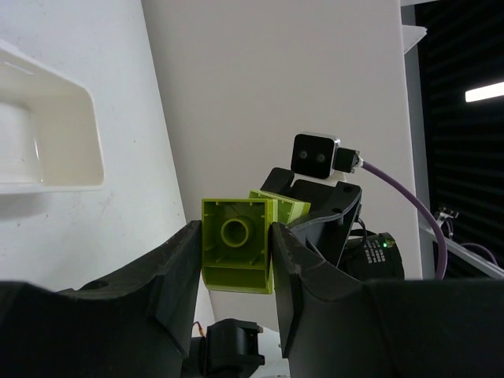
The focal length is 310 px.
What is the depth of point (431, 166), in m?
3.651
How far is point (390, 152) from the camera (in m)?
0.707
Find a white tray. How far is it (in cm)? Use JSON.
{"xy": [50, 141], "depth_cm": 28.7}
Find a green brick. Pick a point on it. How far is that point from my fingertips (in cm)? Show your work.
Where the fingertips would meet: at (241, 226), depth ≈ 14.9 cm
Green brick: at (237, 259), depth ≈ 14.9 cm
Ahead = object depth - fingertip depth = 14.9 - 14.9 = 0.0 cm
Right of the fingertips ≈ -0.2 cm
Down from the fingertips ≈ 1.6 cm
Straight-line distance = √(ahead² + right² + down²) = √(0.0² + (-0.2)² + 1.6²) = 1.6 cm
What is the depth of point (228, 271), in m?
0.150
